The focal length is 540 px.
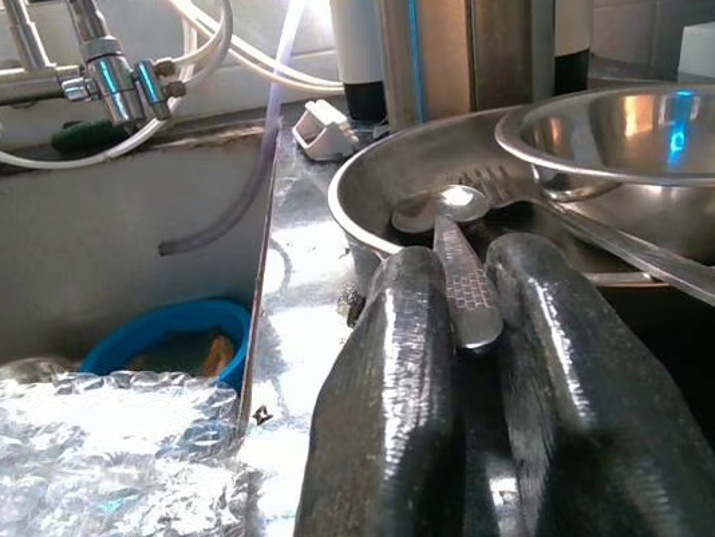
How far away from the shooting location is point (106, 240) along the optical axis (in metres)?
0.531

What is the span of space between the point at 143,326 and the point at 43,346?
12.1 cm

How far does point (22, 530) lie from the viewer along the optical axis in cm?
10.9

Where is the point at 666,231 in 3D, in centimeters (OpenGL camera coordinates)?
(9.6, 1.2, -16.1)

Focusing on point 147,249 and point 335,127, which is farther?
point 147,249

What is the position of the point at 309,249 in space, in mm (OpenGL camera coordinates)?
(-21, 8, -241)

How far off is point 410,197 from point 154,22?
0.384 metres

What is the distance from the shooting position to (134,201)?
0.516m

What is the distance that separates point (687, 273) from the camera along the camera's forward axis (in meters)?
0.119

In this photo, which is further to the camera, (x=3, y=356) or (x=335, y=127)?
(x=3, y=356)

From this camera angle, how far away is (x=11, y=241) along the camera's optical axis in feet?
1.715

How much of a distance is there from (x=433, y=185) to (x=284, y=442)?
0.153 metres

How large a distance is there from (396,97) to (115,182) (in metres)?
0.304

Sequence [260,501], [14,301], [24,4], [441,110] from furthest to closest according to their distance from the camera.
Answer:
[14,301]
[24,4]
[441,110]
[260,501]

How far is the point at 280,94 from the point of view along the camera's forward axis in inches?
19.02

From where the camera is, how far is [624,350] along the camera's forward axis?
0.063 meters

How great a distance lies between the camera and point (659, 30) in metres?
0.535
